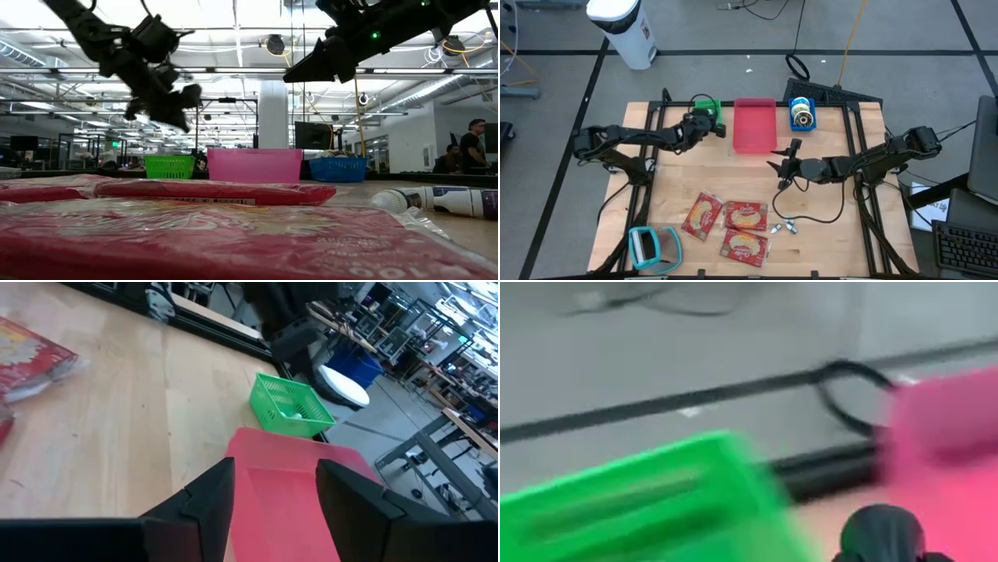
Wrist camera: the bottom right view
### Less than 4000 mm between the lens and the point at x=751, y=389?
yes

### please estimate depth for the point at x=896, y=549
~9.6 cm

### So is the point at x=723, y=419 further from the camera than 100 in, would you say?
no

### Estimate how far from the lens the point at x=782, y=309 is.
~210.7 cm

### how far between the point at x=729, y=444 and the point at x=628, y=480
~4.6 cm

